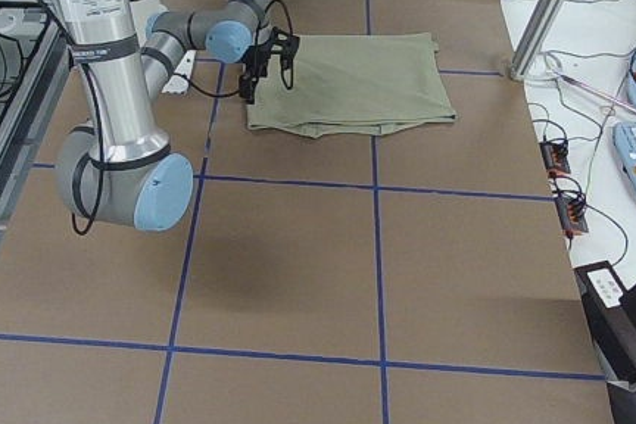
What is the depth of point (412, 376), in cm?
99.6
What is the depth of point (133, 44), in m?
0.711
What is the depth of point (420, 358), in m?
1.014
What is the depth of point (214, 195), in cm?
122.5
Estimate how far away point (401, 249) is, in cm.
114.9
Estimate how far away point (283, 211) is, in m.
1.201
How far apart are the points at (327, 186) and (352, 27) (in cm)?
57.9
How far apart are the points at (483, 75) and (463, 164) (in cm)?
32.4
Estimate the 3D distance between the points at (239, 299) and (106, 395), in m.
0.296
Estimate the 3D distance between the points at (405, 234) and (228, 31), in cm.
55.8
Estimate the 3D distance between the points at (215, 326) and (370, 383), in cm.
30.7
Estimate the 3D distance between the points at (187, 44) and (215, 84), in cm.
36.4
